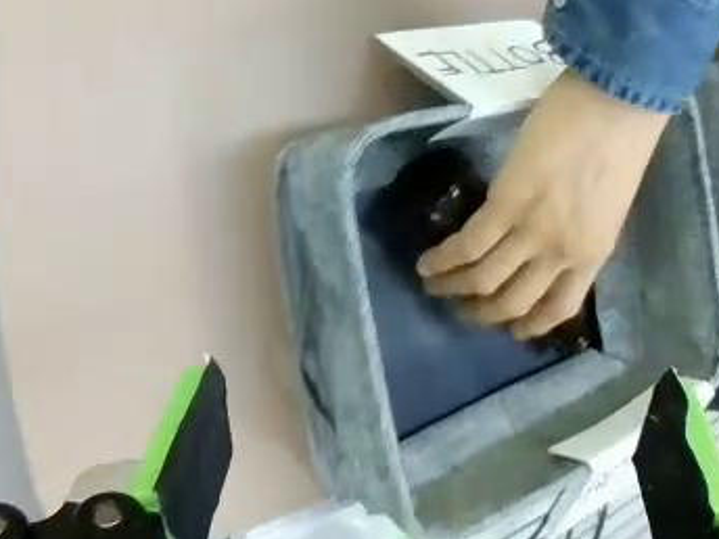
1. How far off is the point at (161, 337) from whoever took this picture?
39.1 cm.
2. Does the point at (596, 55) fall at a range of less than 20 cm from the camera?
Nope.
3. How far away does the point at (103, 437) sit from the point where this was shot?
37.9 cm.
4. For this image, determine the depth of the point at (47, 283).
35.3 cm.
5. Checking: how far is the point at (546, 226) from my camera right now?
37.8 cm.
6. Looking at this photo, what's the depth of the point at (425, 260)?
42.3 cm.
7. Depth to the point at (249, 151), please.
40.5 cm.
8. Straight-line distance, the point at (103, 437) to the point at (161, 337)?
6.3 cm.
